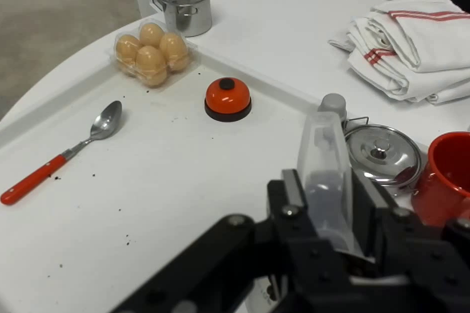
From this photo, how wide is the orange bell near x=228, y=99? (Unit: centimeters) My estimate is 6.5 centimeters.
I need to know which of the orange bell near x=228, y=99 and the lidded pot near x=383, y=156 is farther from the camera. That's the orange bell.
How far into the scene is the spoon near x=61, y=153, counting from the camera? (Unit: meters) 0.497 meters.
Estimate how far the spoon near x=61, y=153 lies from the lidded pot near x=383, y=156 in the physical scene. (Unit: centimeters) approx 41.7 centimeters
